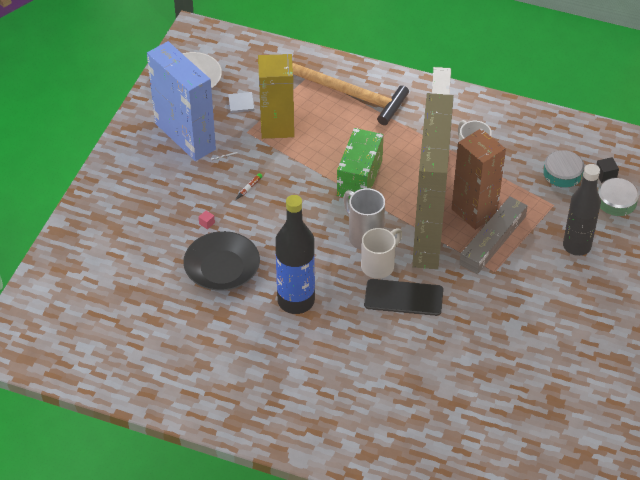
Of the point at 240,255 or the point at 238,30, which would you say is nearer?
the point at 240,255

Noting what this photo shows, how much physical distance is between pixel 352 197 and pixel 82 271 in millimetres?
575

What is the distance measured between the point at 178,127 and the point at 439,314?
0.719 meters

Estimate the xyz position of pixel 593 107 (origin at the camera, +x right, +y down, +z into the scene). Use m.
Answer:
(0.835, -0.405, 4.717)

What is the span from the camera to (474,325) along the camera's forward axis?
3.083 m

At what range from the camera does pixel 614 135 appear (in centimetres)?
342.0

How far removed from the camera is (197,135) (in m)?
3.318

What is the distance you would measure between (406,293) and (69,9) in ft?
7.513

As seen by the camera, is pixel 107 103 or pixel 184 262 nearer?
pixel 184 262

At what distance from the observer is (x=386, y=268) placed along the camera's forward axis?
123.69 inches

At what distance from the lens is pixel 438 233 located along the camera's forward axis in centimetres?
308.7

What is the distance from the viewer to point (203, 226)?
324.8 centimetres

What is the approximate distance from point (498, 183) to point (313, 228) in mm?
398

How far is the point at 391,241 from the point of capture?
314.6 cm

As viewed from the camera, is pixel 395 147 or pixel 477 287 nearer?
pixel 477 287

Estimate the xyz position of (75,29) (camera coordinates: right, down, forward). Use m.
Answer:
(-0.783, -0.674, 4.945)

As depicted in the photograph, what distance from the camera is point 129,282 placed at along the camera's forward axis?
3.154 metres
